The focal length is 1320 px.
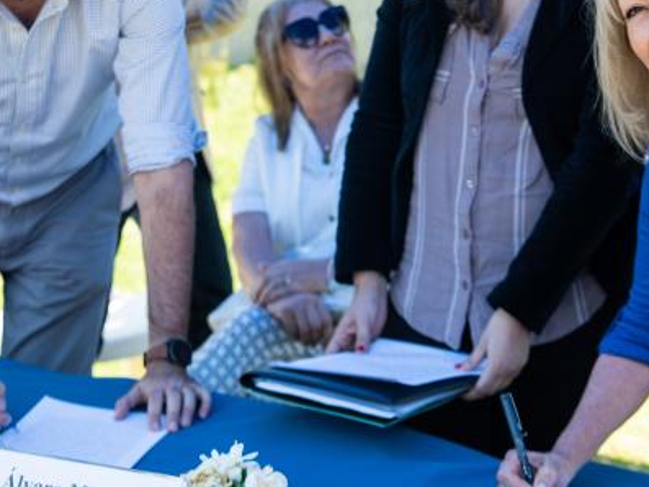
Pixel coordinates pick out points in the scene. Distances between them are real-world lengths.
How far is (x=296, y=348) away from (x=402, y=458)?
139cm

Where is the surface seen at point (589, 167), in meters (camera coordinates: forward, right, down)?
(2.14, 0.43, -0.12)

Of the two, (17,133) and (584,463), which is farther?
(17,133)

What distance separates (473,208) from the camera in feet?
7.45

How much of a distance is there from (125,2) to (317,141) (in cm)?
119

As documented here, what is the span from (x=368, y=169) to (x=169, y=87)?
1.28ft

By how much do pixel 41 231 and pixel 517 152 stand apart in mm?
1035

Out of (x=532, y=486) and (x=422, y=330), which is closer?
(x=532, y=486)

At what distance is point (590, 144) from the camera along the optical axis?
7.04ft

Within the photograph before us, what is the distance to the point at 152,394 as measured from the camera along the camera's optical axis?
6.76 feet

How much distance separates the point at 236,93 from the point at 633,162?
601 centimetres

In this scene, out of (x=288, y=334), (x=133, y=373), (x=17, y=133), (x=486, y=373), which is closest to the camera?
(x=486, y=373)

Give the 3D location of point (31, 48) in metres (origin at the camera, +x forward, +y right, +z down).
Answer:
(2.40, -0.53, -0.36)

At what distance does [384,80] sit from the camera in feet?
7.90

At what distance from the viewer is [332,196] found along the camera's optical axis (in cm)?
347

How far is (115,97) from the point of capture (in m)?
2.90

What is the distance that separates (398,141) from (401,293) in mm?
279

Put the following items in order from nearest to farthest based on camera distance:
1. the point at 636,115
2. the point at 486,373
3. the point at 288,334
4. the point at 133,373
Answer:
the point at 636,115 < the point at 486,373 < the point at 288,334 < the point at 133,373

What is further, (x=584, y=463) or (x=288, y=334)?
(x=288, y=334)

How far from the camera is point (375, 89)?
242cm

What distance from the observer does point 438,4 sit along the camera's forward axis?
2.27 metres

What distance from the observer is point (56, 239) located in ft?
8.89

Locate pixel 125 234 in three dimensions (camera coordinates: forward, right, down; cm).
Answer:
(678, -102, -5)
